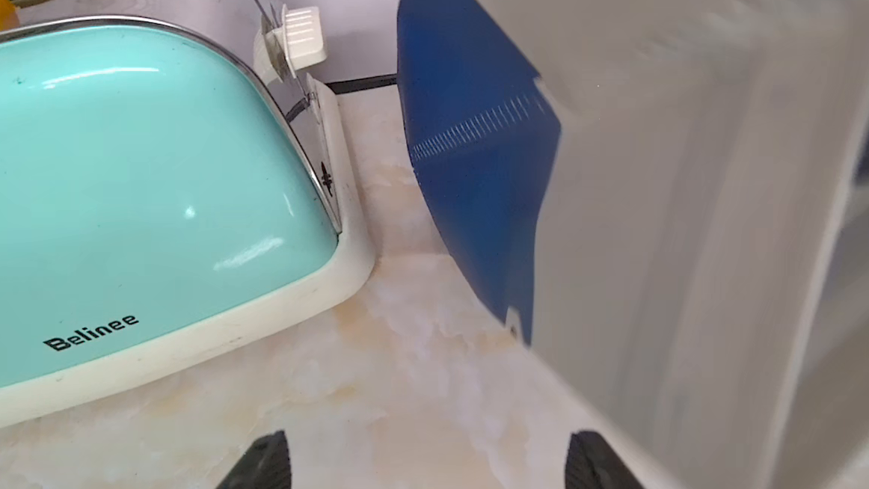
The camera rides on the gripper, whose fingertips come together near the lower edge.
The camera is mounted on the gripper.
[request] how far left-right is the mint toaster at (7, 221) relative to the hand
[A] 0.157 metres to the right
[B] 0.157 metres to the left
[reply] B
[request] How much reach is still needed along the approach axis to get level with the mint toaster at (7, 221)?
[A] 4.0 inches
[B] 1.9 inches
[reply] A
